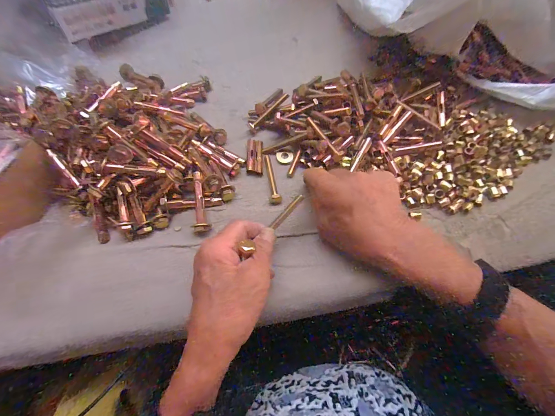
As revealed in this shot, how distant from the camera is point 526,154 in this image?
295 mm

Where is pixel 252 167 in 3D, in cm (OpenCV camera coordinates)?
(-3.0, -4.8, 30.5)

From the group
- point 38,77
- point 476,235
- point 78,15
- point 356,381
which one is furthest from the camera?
point 78,15

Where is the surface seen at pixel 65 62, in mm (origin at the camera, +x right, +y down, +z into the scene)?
(-292, -201, 357)

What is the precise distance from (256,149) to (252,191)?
5.6 centimetres

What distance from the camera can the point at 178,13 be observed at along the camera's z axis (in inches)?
17.28

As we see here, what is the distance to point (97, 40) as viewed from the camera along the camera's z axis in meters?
0.389

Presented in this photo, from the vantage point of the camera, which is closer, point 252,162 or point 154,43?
point 252,162

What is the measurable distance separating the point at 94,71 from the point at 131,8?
0.389ft

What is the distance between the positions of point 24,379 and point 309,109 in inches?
16.15

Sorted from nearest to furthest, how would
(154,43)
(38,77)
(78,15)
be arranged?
(38,77) → (78,15) → (154,43)

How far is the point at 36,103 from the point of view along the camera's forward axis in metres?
0.306

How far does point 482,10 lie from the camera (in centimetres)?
28.9

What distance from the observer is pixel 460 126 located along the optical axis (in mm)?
307

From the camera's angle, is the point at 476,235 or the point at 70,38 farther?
the point at 70,38

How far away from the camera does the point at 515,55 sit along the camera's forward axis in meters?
0.310

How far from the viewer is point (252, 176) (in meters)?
0.307

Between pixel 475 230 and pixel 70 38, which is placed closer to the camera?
pixel 475 230

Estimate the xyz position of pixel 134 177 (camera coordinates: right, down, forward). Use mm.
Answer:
(-147, -31, 267)

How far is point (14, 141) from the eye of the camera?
0.833ft

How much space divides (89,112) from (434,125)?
388 mm

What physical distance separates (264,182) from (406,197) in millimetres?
157
